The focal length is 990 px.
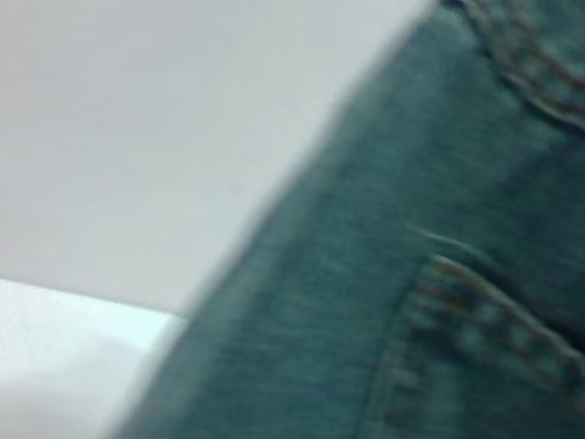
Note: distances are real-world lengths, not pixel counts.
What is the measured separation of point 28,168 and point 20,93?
0.03m

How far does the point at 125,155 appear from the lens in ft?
1.27

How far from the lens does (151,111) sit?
0.38 metres

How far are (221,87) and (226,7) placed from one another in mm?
33

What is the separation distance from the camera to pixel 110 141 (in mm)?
381

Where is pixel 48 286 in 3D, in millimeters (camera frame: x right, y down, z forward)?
(-101, 28, 413)

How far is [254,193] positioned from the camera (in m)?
0.43

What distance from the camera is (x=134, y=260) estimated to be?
0.42 meters

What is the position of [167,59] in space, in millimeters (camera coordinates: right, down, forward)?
(-46, -58, 370)

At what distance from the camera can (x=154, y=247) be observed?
1.395 ft

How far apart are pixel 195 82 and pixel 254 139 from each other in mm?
42

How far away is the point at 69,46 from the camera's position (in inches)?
13.70

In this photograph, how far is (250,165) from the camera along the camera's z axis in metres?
0.42

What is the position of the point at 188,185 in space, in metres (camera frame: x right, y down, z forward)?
(-0.043, -0.014, 0.412)

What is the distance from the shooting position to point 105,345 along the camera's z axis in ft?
1.32

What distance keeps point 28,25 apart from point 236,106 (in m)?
0.09

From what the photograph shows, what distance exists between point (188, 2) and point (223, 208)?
3.96 inches
